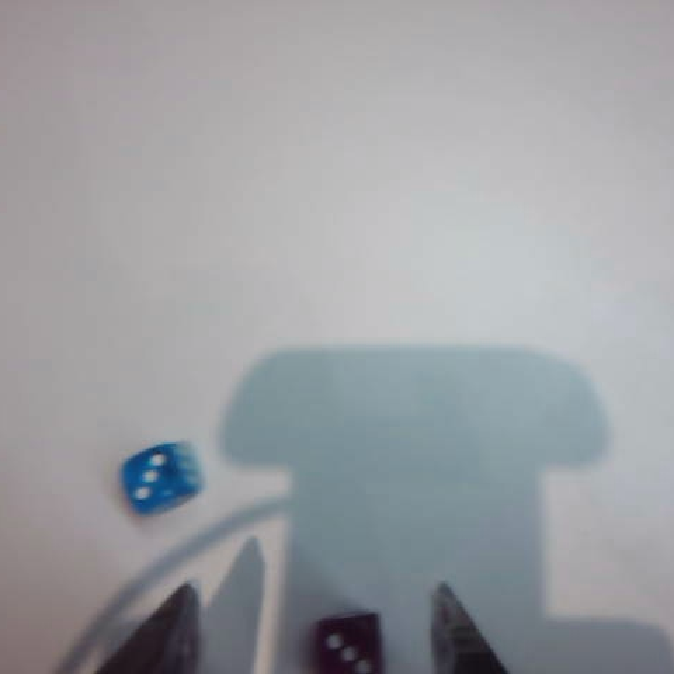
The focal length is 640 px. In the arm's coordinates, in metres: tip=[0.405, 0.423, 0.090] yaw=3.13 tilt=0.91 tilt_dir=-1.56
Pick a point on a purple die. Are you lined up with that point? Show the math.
Purple die: at (348, 646)
Where the gripper would land if lowered straight down: (339, 582)
Gap right in the image ~ 0.003 m
Gap up in the image ~ -0.011 m
Image right, in the arm's axes = (cos(yaw), sin(yaw)) = (cos(3.13), sin(3.13)) = (-1.000, 0.012)
Image up, in the arm's axes = (-sin(yaw), cos(yaw)) = (-0.012, -1.000)
Move = gap right * image right + gap up * image up = 0.003 * (-1.000, 0.012) + (-0.011) * (-0.012, -1.000) = (-0.003, 0.011) m
Target = tip + move = (0.405, 0.423) + (-0.003, 0.011) = (0.402, 0.434) m
Length of the move = sqrt((-0.003)**2 + 0.011**2) = 0.011 m
Lined up (within 0.02 m)? 0.011 < 0.02, so yes
